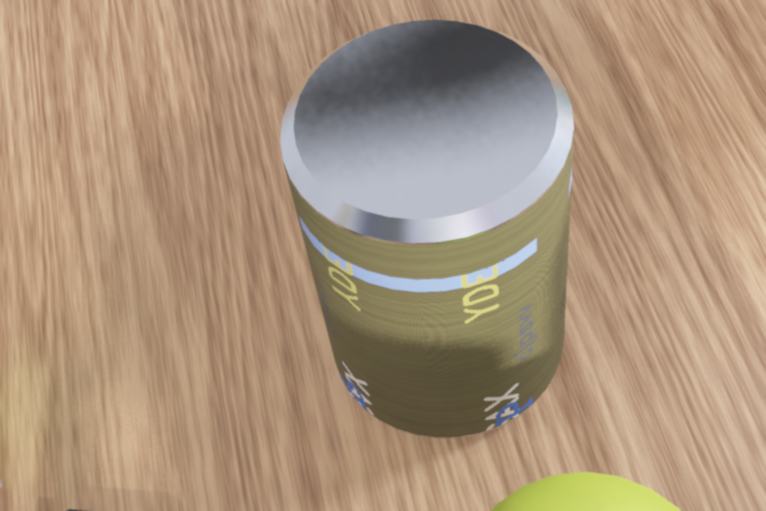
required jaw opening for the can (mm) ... 71
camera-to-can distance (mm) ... 282
